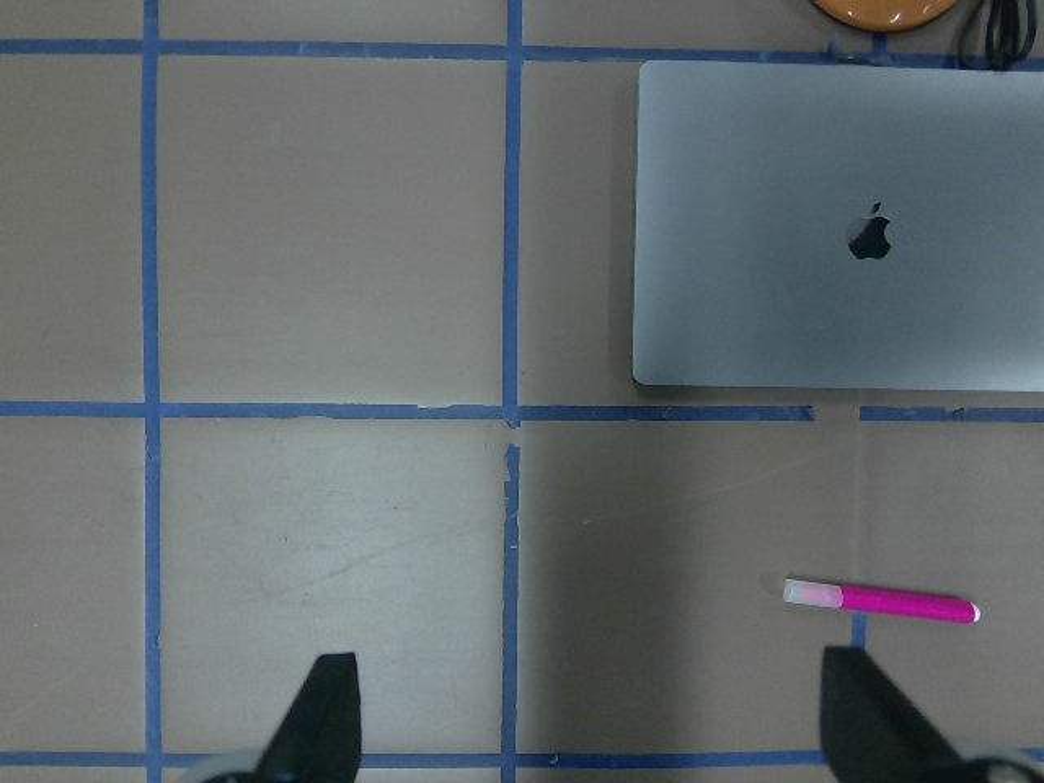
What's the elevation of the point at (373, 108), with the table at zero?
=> It's 0.0 centimeters up.
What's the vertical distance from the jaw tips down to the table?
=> The drop is 35.2 centimeters.
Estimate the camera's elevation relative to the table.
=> The camera is at 51.0 centimeters.
